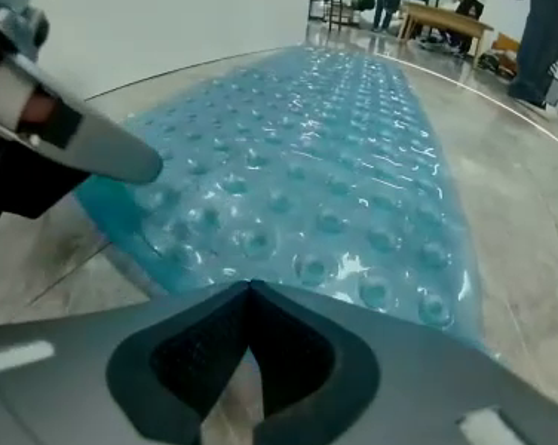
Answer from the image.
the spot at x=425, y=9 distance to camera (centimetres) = 139.6
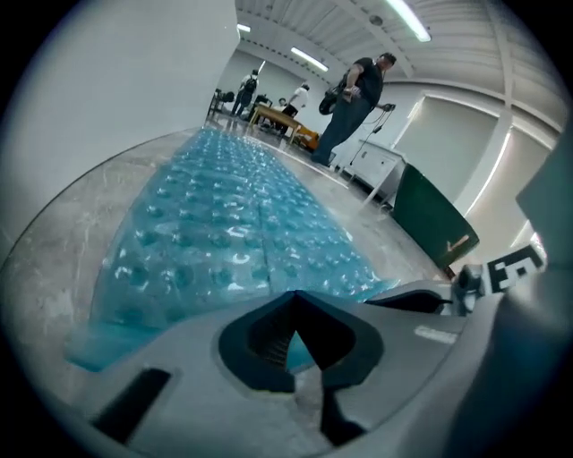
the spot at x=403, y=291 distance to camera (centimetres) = 13.1
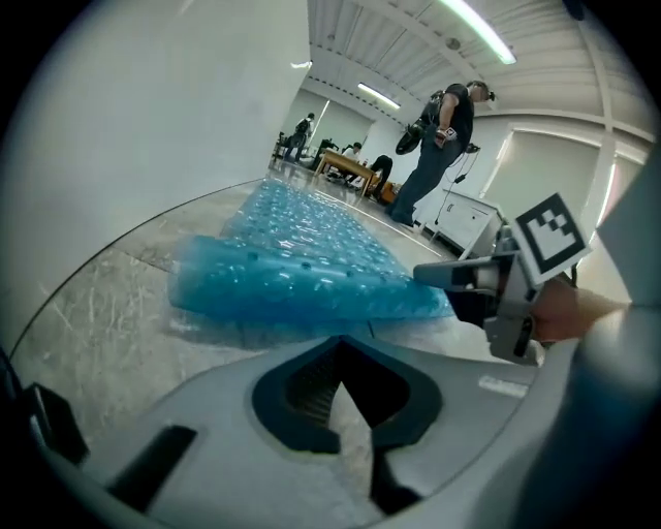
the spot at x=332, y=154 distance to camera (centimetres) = 211.2
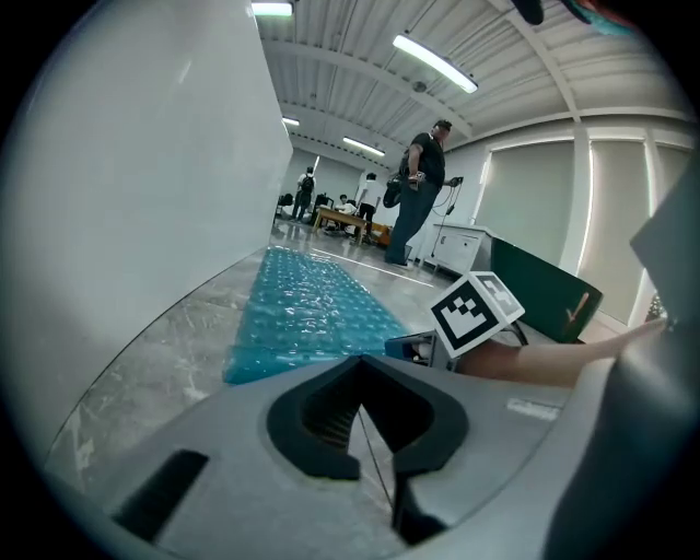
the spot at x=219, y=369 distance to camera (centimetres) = 17.1
